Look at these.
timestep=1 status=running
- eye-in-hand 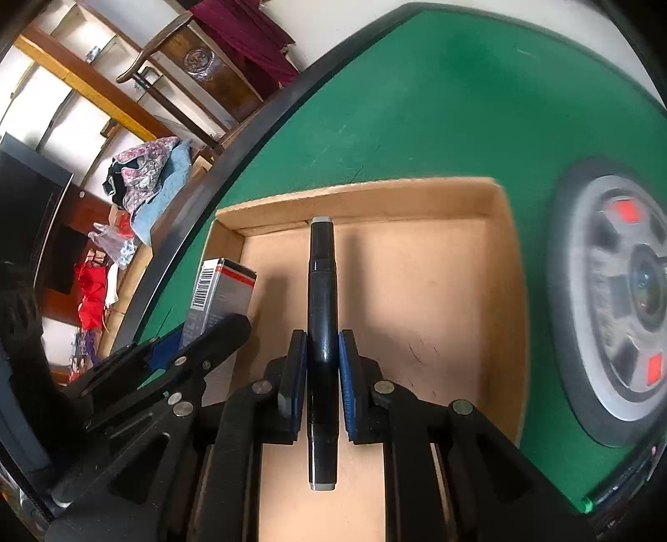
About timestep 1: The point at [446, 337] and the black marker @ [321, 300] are 0.07 meters apart.
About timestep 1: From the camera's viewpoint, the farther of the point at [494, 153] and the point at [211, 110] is the point at [211, 110].
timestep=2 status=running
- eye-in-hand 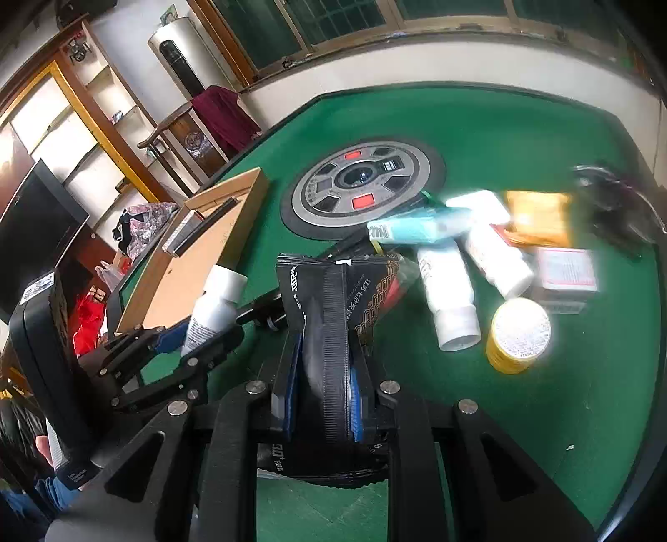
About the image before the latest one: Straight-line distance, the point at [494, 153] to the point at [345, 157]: 0.12 meters.
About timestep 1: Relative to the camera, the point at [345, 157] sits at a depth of 0.19 meters.
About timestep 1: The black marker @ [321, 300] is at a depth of 0.12 meters.
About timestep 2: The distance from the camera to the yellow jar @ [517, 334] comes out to 0.11 meters.
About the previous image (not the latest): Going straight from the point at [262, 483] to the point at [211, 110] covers 1.74 meters.
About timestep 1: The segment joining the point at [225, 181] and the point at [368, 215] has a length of 0.17 meters.
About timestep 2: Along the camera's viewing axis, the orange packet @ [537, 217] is 0.15 meters out.
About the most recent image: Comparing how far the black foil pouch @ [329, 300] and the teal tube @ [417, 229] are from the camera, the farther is the teal tube.
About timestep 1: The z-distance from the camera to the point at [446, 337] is 0.12 meters.
